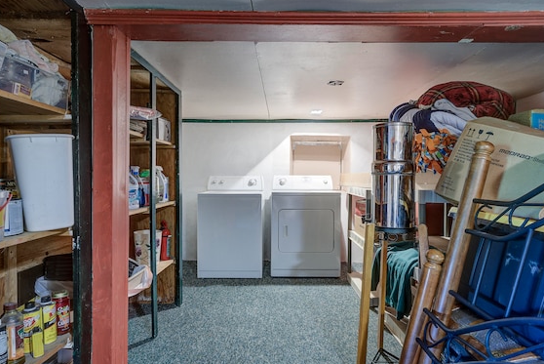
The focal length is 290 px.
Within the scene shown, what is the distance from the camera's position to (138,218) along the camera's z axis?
93.0 inches

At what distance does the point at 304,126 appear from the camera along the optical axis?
3.64 m

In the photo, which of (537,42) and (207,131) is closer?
(537,42)

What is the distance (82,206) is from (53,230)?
0.45 ft

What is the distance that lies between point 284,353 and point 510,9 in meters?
2.08

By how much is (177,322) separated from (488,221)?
2.17m

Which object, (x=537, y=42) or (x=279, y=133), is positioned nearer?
(x=537, y=42)

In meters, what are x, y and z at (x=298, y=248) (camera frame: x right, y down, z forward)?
(0.30, 0.73, 3.15)

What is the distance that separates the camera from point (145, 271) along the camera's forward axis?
1.85 metres

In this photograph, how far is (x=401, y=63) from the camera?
1771mm

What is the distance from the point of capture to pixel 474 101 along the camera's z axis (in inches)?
65.1

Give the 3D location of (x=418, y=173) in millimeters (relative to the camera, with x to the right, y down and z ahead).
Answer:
(781, -46, 1533)

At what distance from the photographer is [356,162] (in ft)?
11.9

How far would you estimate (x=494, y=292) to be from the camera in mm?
890

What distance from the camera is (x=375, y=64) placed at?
1794 mm

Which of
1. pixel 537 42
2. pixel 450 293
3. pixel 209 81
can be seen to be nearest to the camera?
pixel 450 293

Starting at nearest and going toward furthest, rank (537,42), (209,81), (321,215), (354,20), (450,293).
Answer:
1. (450,293)
2. (354,20)
3. (537,42)
4. (209,81)
5. (321,215)

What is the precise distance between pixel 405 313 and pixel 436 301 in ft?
2.71

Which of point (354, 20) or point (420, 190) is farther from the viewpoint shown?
point (420, 190)

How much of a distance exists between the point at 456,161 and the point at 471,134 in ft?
0.43

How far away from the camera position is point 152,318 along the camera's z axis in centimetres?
202

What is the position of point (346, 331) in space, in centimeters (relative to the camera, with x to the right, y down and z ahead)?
(55, 109, 209)

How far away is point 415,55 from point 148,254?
7.03 ft
